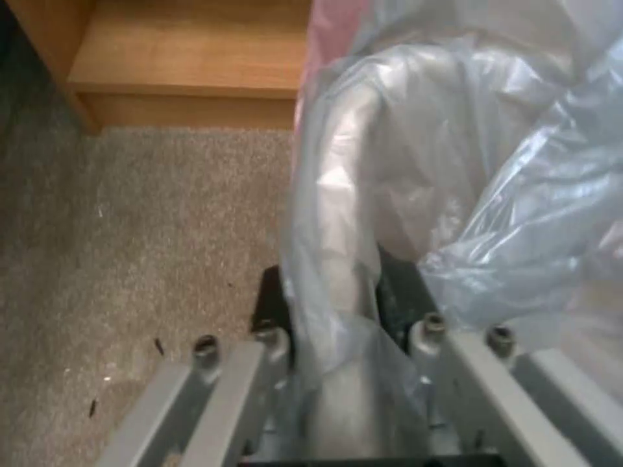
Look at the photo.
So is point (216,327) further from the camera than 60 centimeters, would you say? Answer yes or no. No
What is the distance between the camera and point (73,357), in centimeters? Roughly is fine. Estimated at 32 centimeters.
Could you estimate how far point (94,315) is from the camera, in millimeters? Maybe 339 millimeters.
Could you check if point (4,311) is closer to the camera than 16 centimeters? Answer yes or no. No
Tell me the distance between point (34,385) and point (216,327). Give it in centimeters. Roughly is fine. Best guess: 18 centimeters.
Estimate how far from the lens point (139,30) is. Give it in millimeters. About 392 millimeters.
